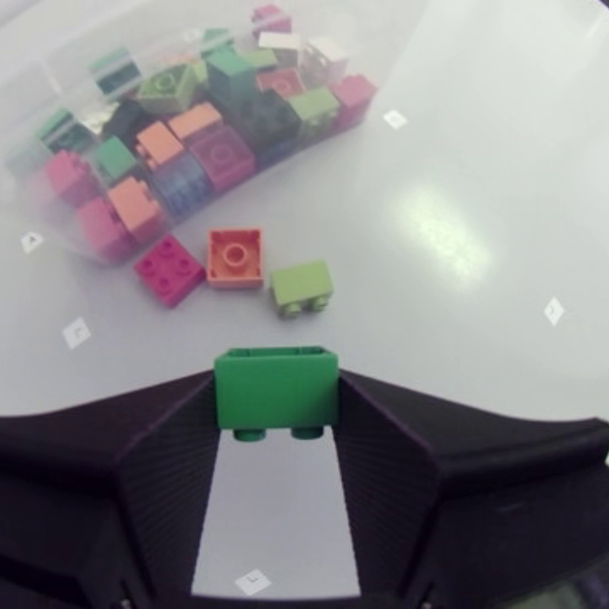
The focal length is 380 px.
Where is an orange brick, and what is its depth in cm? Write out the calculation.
Pixel: (234, 244)
Endpoints: (207, 257), (259, 257)
Apparent size = 259 - 207 = 52 px
True size ≈ 3.2 cm
Depth = focal length * true size / apparent size = 380 * 3.2 / 52 = 23.4 cm
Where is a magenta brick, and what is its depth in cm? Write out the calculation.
Pixel: (222, 153)
Endpoints: (204, 170), (246, 145)
Apparent size = sqrt((246 - 204)^2 + (170 - 145)^2) = 49 px
True size ≈ 2.8 cm
Depth = focal length * true size / apparent size = 380 * 2.8 / 49 = 21.7 cm
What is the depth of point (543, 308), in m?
0.235
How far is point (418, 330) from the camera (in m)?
0.231
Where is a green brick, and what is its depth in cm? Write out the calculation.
Pixel: (301, 285)
Endpoints: (275, 295), (331, 282)
Apparent size = sqrt((331 - 275)^2 + (295 - 282)^2) = 57 px
True size ≈ 3.1 cm
Depth = focal length * true size / apparent size = 380 * 3.1 / 57 = 20.7 cm
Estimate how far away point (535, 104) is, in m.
0.293
